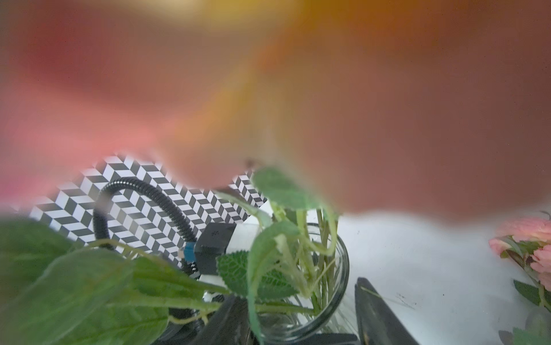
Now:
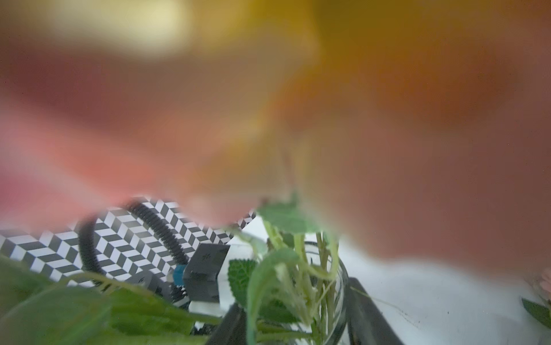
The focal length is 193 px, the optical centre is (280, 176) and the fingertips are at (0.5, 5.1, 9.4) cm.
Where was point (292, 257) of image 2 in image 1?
[293, 231]
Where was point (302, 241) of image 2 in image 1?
[305, 220]
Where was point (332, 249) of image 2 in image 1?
[331, 226]
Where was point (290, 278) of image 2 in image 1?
[290, 250]
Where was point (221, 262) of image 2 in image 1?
[229, 237]
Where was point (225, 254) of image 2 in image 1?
[232, 231]
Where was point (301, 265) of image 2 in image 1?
[302, 240]
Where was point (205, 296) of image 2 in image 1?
[213, 269]
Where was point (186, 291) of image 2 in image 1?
[195, 267]
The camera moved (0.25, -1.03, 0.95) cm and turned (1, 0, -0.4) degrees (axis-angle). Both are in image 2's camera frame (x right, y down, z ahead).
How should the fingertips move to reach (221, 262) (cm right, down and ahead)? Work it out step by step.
In image 1: (229, 237)
Lens distortion: small, but non-square pixels can throw off triangulation
Estimated depth ≈ 14.3 cm
Right of the camera ≈ -4.4 cm
Down from the camera ≈ 5.9 cm
From the fingertips = (right, down, depth) - fingertips = (-4.4, 5.9, 14.3) - (0.5, 5.1, 9.4) = (-4.9, 0.8, 4.9) cm
Between the fingers? no
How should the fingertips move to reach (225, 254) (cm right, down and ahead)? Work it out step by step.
In image 1: (232, 231)
Lens distortion: small, but non-square pixels can throw off triangulation
Estimated depth ≈ 14.8 cm
Right of the camera ≈ -4.2 cm
Down from the camera ≈ 5.6 cm
From the fingertips = (right, down, depth) - fingertips = (-4.2, 5.6, 14.8) - (0.5, 5.1, 9.4) = (-4.7, 0.5, 5.4) cm
Between the fingers? no
